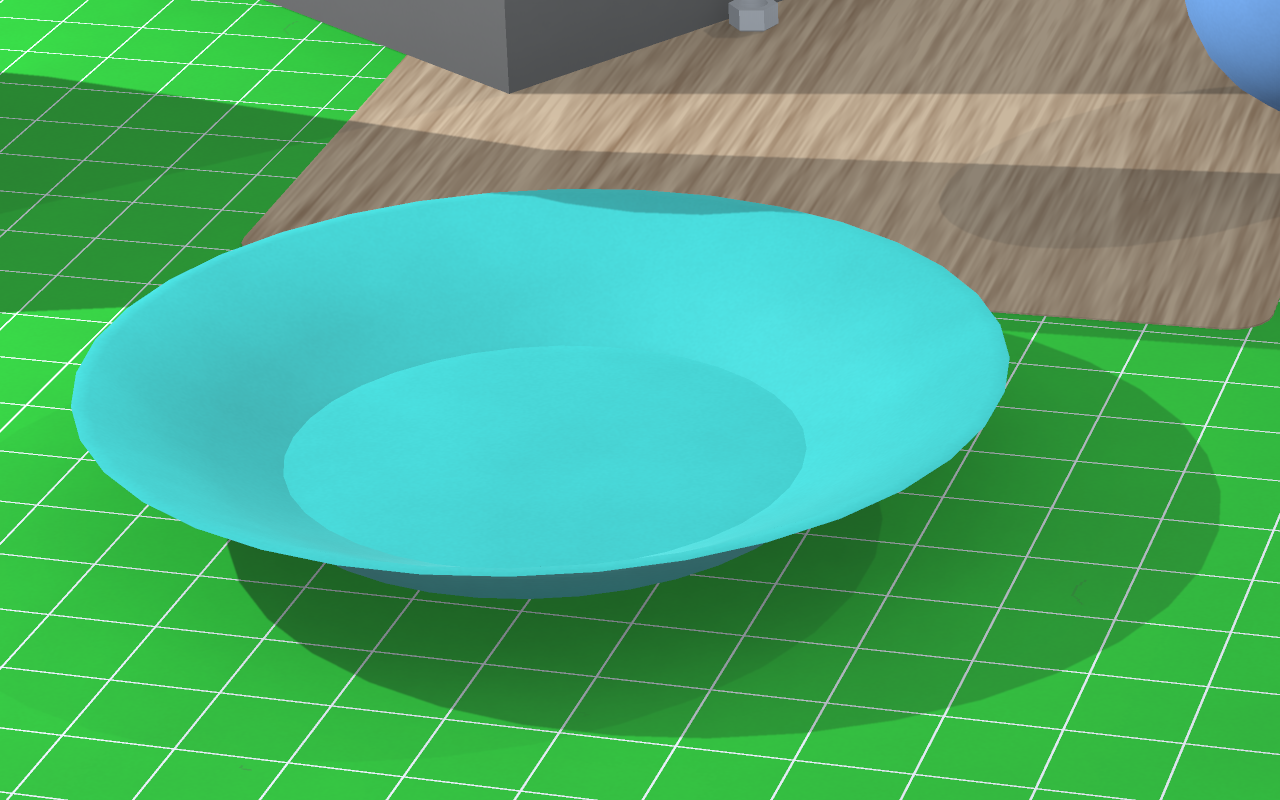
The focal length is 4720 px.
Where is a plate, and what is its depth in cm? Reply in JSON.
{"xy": [540, 387], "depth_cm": 87.6}
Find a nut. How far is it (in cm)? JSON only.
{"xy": [753, 14], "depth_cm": 105.3}
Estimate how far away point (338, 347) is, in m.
0.885
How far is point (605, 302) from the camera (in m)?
0.898
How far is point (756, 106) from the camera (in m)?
1.013
